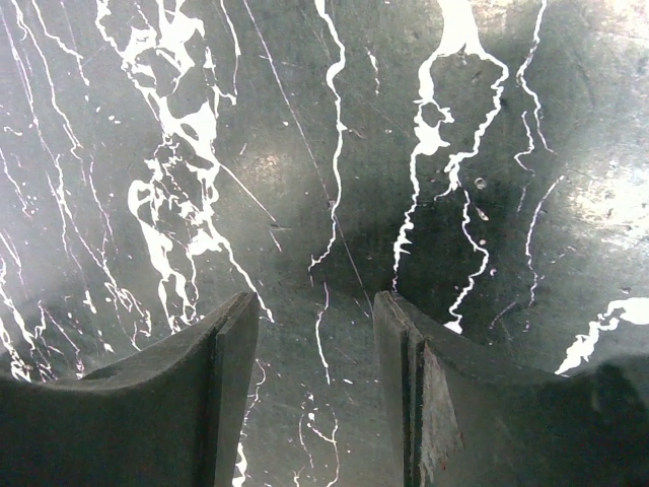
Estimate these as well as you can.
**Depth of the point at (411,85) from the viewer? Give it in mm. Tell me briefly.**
Maybe 118 mm.

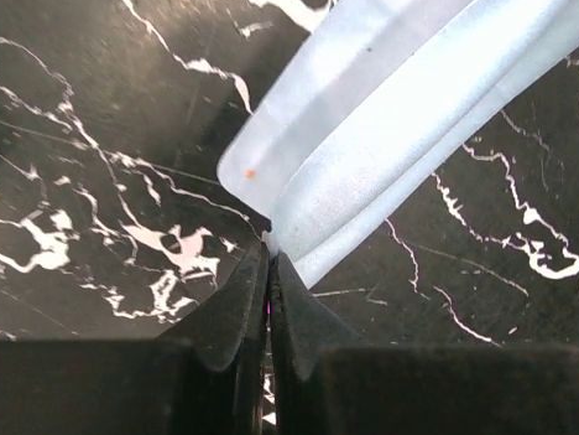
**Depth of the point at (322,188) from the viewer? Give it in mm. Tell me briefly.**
Maybe 138 mm.

